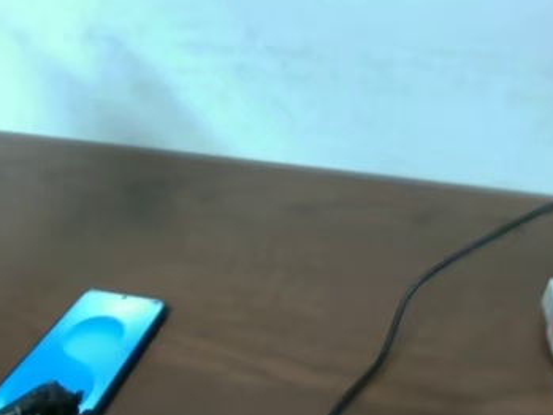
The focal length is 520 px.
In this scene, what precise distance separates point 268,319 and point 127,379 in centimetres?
11.6

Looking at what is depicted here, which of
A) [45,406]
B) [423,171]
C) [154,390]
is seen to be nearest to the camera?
[45,406]

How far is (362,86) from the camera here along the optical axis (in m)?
0.591

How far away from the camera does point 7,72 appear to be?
27.98 inches

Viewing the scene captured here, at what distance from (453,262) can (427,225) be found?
0.065 m

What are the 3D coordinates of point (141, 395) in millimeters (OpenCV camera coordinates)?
(-91, 128, 351)

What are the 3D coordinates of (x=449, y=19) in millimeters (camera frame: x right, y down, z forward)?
(182, -197, 533)

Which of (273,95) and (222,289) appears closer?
(222,289)

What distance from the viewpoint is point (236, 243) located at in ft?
1.680

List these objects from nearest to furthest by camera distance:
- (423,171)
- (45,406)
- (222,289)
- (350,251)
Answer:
(45,406), (222,289), (350,251), (423,171)

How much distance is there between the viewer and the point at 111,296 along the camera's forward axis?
16.87 inches

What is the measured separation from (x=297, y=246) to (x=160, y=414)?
21.8cm

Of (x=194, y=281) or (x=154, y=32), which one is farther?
(x=154, y=32)

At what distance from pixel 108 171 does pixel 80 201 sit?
7.8 cm

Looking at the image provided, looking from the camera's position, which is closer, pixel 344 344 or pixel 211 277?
pixel 344 344

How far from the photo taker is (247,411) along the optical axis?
0.337 m

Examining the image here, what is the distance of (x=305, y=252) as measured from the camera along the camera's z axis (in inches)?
19.62

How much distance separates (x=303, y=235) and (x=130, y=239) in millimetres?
171

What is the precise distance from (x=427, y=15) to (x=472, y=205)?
0.216 meters

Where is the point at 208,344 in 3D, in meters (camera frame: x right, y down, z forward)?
(-0.051, 0.105, 0.392)

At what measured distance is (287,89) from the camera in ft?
2.026

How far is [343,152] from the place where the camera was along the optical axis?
0.636 metres

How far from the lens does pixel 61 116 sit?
722 mm
